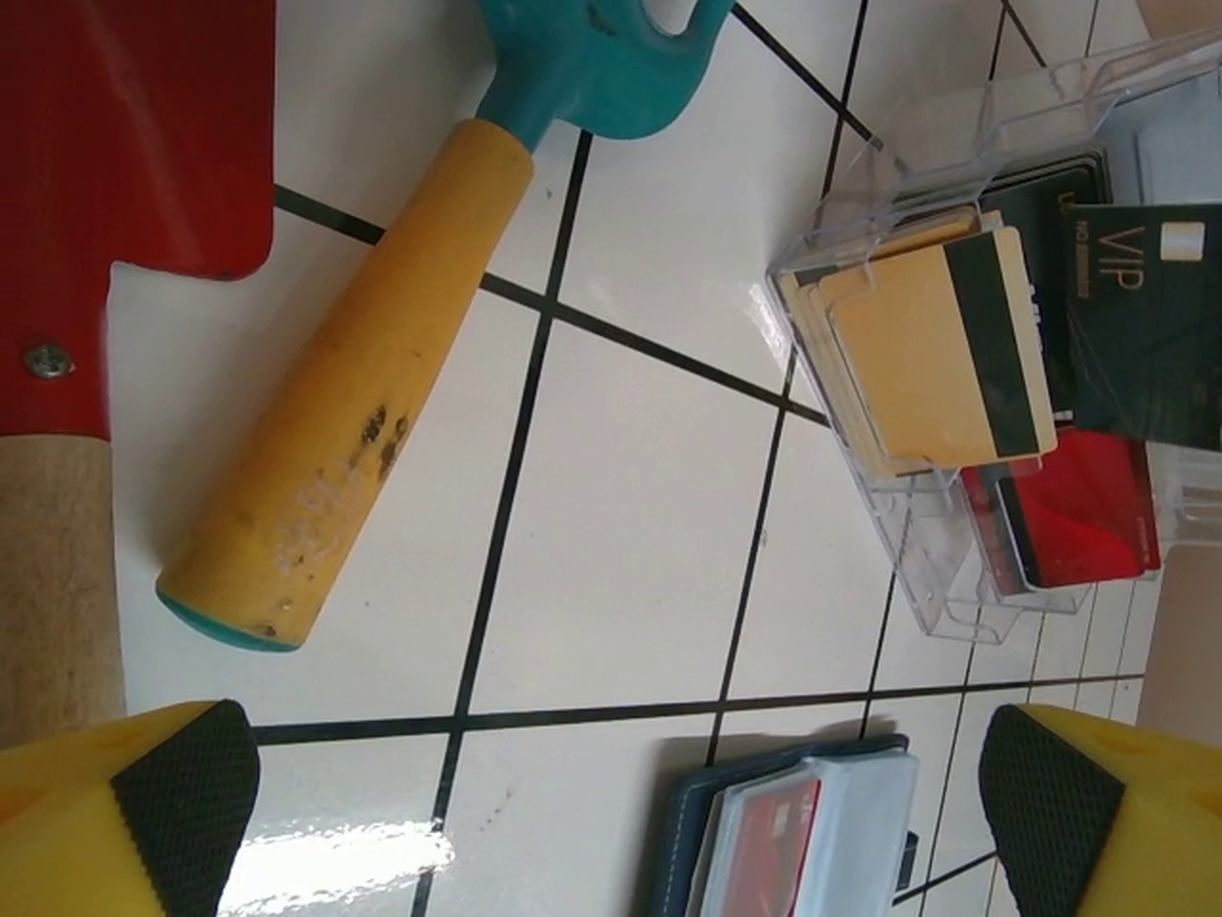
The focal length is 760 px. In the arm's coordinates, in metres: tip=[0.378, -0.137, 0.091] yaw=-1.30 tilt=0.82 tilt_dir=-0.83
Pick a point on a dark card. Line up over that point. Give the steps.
Dark card: pixel (1148, 262)
Going straight down, the gripper lands at: (338, 597)
Error right in the image ≈ 0.184 m
Error up in the image ≈ 0.073 m
Image right, in the arm's axes = (cos(yaw), sin(yaw)) = (cos(-1.30), sin(-1.30)) = (0.267, -0.964)
Image up, in the arm's axes = (-sin(yaw), cos(yaw)) = (0.964, 0.267)
Move = error right × image right + error up × image up = 0.184 × (0.267, -0.964) + 0.073 × (0.964, 0.267) = (0.119, -0.158) m
Goal = tip + move = (0.378, -0.137) + (0.119, -0.158) = (0.497, -0.295) m
Length of the move = √(0.119² + (-0.158)²) = 0.198 m
Lined up before the move (within 0.02 m)? 0.198 ≥ 0.02, so no
